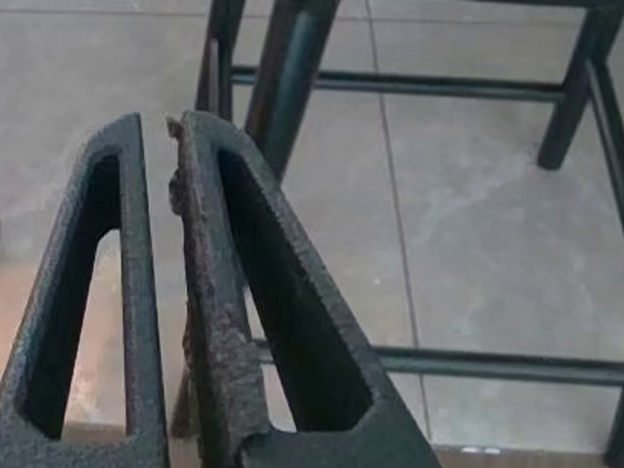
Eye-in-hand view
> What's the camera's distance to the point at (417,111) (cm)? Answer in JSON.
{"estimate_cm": 123.6}
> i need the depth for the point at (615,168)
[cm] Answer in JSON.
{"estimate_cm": 94.9}
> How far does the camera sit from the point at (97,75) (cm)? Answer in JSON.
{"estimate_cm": 121.7}
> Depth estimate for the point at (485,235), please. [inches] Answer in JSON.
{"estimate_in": 44.6}
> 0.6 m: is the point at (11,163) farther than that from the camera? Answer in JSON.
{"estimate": true}
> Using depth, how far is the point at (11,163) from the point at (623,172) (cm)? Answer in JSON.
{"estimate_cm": 63.4}
